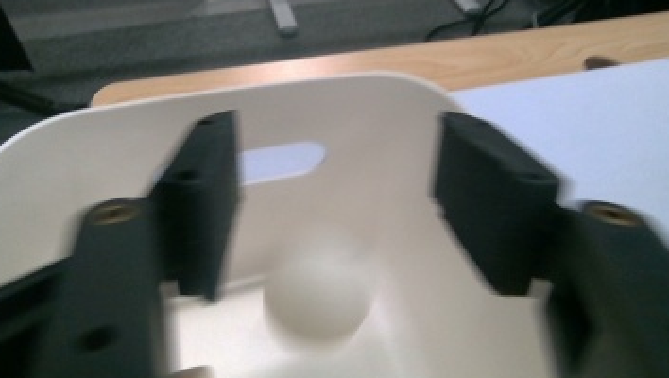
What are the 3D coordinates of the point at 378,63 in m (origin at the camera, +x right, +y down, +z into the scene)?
(0.048, -0.136, 0.444)

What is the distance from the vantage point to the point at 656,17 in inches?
22.19

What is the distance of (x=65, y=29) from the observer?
1.40 metres

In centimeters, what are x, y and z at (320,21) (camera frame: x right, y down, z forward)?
(-5.7, -66.2, 160.3)

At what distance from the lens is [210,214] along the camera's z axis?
0.274 feet

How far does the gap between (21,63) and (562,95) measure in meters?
1.53

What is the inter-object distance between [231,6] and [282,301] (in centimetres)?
159.6

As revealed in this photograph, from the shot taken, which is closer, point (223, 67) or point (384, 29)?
point (223, 67)

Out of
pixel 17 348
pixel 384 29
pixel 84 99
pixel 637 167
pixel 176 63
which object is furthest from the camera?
pixel 384 29

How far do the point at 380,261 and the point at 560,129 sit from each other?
23.6 cm

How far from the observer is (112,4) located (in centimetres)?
150.8

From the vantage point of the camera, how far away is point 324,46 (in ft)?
4.95

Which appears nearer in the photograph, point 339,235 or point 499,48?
point 339,235

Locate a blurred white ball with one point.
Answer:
(320,278)

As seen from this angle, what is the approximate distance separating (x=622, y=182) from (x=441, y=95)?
27.3 centimetres

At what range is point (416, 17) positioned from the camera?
1.69m

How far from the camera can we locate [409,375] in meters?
0.24

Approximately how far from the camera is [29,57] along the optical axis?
1.31 meters
